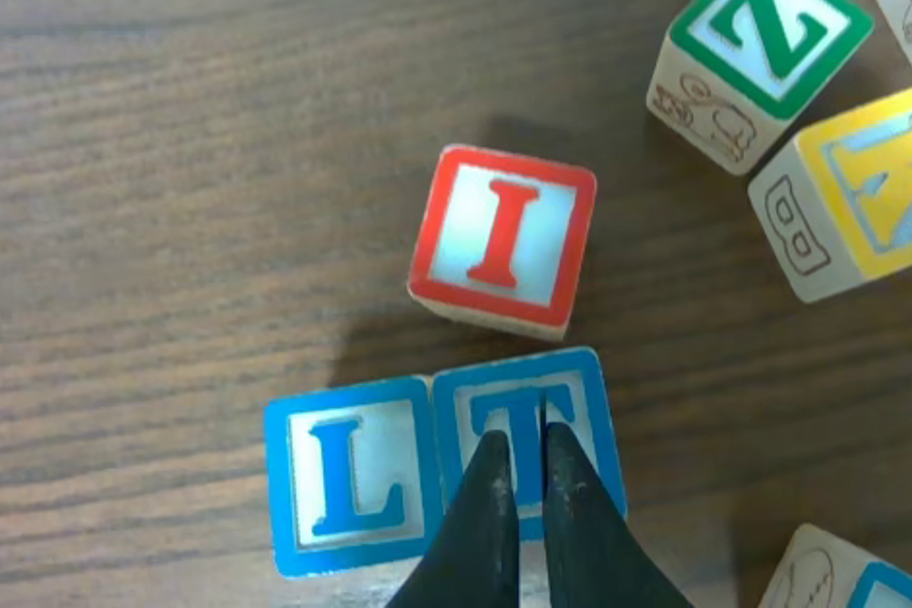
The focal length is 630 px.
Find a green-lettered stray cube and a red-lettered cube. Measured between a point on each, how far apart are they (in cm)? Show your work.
Green-lettered stray cube: pixel (769, 30), depth ~ 12.3 cm
Red-lettered cube: pixel (510, 208), depth ~ 11.7 cm
Gap across the image ~ 6.2 cm
Depth gap = 12.3 - 11.7 = 0.6 cm
Straight-line distance = sqrt(gap across the image**2 + depth gap**2) = sqrt(6.2**2 + 0.6**2) = 6.2 cm
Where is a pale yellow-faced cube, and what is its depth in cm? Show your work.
Pixel: (876, 194)
Edges: (846, 112), (904, 266)
Apparent size = sqrt((904 - 846)**2 + (266 - 112)**2) = 165 px
Physical size ~ 3.0 cm
Depth = focal length * physical size / apparent size = 630 * 3.0 / 165 = 11.5 cm
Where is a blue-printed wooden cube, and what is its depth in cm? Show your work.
Pixel: (355, 498)
Edges: (341, 389), (363, 564)
Apparent size = sqrt((363 - 341)**2 + (564 - 389)**2) = 176 px
Physical size ~ 2.9 cm
Depth = focal length * physical size / apparent size = 630 * 2.9 / 176 = 10.4 cm
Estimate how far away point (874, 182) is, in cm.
11.4
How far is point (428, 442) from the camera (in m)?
0.108
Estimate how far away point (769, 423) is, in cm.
13.5
